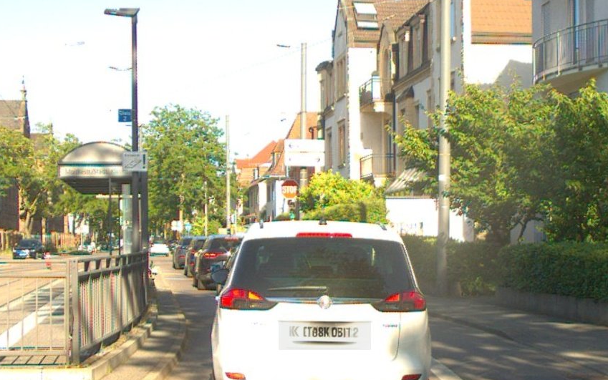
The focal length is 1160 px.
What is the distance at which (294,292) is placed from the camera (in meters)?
8.75

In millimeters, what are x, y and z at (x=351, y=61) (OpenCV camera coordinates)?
(2479, -6402, 60749)

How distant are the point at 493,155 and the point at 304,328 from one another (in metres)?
18.7

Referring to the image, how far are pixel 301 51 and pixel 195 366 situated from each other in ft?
133

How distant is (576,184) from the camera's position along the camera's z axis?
854 inches

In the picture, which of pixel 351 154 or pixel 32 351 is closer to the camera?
pixel 32 351

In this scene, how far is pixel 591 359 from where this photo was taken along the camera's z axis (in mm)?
14587

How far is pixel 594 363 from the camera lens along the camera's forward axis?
14152 mm

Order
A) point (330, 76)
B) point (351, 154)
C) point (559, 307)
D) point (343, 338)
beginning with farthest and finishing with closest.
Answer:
point (330, 76), point (351, 154), point (559, 307), point (343, 338)

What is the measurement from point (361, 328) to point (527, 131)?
16421 millimetres

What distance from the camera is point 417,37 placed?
176ft

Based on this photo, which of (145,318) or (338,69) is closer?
(145,318)

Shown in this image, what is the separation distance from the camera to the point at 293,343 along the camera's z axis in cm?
884

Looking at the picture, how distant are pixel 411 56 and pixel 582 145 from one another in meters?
32.1

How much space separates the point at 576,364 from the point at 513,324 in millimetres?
5167

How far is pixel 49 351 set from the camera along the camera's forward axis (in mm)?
12388

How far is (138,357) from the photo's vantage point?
13.3 meters

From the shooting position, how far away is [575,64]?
32074 mm

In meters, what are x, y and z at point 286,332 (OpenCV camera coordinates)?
(-0.13, 1.04, 8.82)

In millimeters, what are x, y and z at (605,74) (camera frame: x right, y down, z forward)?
(7704, -2828, 29511)

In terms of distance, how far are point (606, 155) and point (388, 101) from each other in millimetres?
36130

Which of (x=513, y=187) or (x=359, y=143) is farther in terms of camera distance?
(x=359, y=143)

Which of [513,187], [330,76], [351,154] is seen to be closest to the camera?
[513,187]
